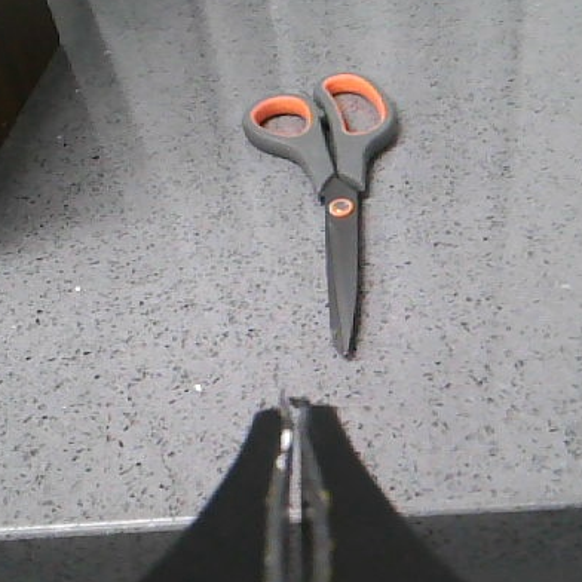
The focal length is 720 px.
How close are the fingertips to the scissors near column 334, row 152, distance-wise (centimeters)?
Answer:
Around 25.5 centimeters, I'd say.
